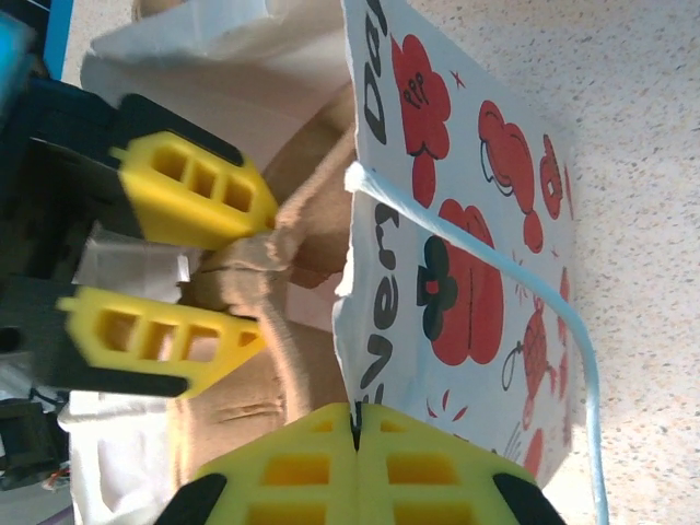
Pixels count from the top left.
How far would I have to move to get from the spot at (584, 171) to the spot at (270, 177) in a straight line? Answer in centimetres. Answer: About 25.7 centimetres
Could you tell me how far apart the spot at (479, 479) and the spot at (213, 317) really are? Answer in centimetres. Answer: About 9.0 centimetres
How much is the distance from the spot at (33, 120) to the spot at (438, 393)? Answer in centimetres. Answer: About 13.5 centimetres
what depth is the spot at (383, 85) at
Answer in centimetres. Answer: About 10.8 centimetres
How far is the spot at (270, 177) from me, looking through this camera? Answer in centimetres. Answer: About 16.5 centimetres
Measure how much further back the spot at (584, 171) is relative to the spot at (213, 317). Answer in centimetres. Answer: About 18.9 centimetres
